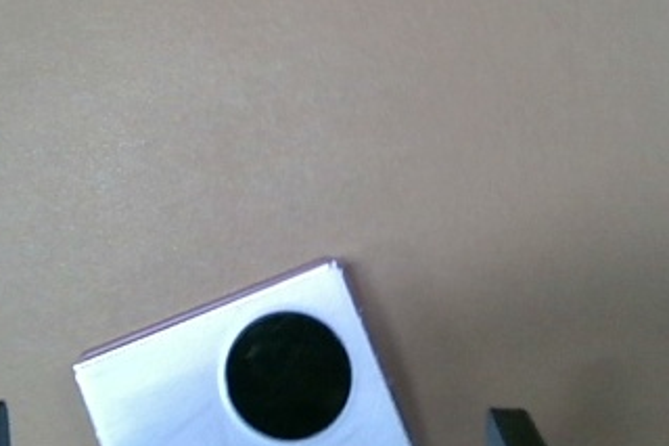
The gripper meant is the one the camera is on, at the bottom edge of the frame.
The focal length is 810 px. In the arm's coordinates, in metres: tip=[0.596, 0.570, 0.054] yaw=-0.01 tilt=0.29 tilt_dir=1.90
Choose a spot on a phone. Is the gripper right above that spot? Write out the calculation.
Phone: pixel (174, 442)
Where the gripper would land: (281, 395)
Error right in the image ≈ -0.027 m
Error up in the image ≈ -0.012 m
Image right, in the arm's axes = (cos(yaw), sin(yaw)) = (cos(-0.01), sin(-0.01)) = (1.000, -0.010)
Image up, in the arm's axes = (-sin(yaw), cos(yaw)) = (0.010, 1.000)
Move = error right × image right + error up × image up = -0.027 × (1.000, -0.010) + (-0.012) × (0.010, 1.000) = (-0.027, -0.012) m
New position = tip + move = (0.596, 0.570) + (-0.027, -0.012) = (0.569, 0.558) m
Distance to move = √((-0.027)² + (-0.012)²) = 0.030 m
Lined up (within 0.02 m)? 0.030 ≥ 0.02, so no
